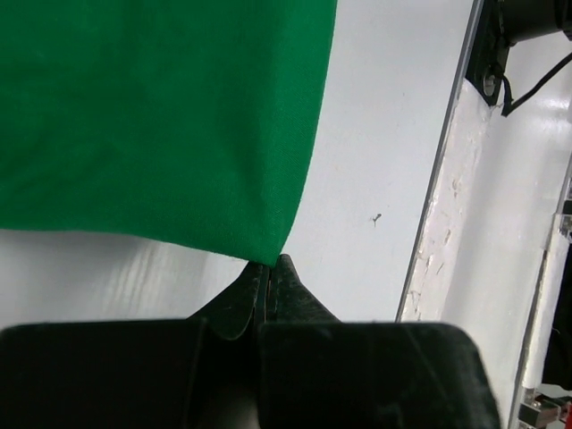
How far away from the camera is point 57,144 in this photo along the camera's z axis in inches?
5.92

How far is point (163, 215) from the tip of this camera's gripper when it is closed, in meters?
0.05

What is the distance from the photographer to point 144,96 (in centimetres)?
16.1

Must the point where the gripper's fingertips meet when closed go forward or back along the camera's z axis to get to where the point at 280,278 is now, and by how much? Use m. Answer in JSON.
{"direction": "back", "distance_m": 0.041}

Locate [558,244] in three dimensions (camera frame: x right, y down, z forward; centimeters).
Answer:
(54.4, 5.0, 69.8)

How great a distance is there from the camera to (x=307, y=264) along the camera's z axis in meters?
0.27

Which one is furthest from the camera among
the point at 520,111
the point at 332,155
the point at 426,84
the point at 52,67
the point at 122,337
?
the point at 520,111

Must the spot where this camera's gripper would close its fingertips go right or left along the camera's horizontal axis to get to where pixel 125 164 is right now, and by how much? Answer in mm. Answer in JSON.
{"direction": "left", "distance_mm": 69}

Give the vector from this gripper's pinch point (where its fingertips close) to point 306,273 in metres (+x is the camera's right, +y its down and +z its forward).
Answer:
(0.019, 0.024, 0.115)

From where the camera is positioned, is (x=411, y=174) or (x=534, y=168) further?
(x=534, y=168)

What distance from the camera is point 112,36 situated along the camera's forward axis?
15.5cm

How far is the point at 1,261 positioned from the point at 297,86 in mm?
148

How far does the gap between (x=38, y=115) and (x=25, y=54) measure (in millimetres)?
23

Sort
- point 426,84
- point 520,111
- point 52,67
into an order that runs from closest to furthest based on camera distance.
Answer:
point 52,67
point 426,84
point 520,111

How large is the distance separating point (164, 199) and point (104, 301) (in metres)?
0.07

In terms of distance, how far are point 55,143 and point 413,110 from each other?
11.58 inches

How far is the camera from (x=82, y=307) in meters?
0.17

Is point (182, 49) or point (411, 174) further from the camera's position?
point (411, 174)

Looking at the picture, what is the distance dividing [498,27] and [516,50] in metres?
0.11

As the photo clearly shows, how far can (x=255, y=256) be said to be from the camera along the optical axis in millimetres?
135

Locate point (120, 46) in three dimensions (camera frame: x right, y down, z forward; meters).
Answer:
(-0.076, -0.078, 0.157)

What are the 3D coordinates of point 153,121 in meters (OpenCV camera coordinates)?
(-0.063, -0.045, 0.161)

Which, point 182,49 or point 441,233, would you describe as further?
point 441,233

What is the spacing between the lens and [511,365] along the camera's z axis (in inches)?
24.77

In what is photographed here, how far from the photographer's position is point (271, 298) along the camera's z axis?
9.3 cm

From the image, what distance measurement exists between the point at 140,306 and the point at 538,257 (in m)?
0.72

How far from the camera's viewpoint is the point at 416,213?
35.6cm
